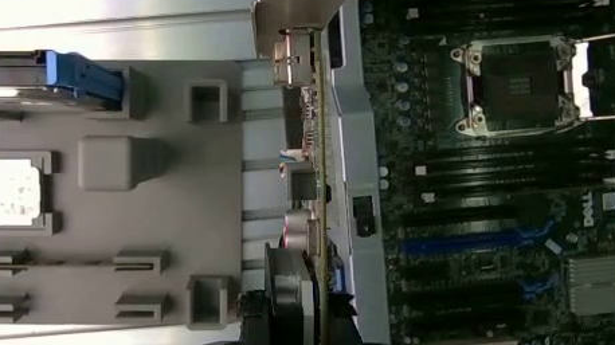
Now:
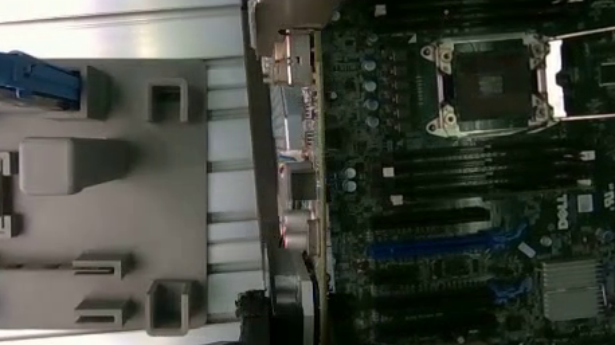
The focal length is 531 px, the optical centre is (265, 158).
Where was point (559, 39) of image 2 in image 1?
[585, 42]
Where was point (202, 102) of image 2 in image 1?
[236, 103]
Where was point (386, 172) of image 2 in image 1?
[418, 171]
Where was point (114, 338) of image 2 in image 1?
[154, 333]
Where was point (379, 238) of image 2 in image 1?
[410, 235]
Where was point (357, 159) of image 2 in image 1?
[389, 157]
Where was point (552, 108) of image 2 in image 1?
[578, 108]
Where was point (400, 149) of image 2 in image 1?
[431, 148]
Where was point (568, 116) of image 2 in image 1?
[594, 116]
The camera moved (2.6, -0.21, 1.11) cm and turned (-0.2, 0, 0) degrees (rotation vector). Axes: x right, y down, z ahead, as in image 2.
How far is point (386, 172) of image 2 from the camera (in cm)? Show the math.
In image 1: (418, 171)
Lens distortion: small
Without the rotation = (418, 171) rotated by (0.2, 0, 0) degrees = (418, 169)
Shift in x = 418 − 386 = 32 px
Pixels from centre = 418 − 265 = 153 px
Depth = (focal length × move right − pixels from centre × move ahead) / shift = (531 × 2.6 − 153 × 1.11) / 32 = (1380.6 − 169.83) / 32 = 1210.77 / 32 = 37.8 cm
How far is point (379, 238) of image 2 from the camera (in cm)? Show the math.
In image 1: (410, 235)
Lens distortion: small
Without the rotation = (410, 235) rotated by (0.2, 0, 0) degrees = (410, 233)
Shift in x = 410 − 379 = 31 px
Pixels from centre = 410 − 265 = 145 px
Depth = (focal length × move right − pixels from centre × move ahead) / shift = (531 × 2.6 − 145 × 1.11) / 31 = (1380.6 − 160.95) / 31 = 1219.65 / 31 = 39.3 cm
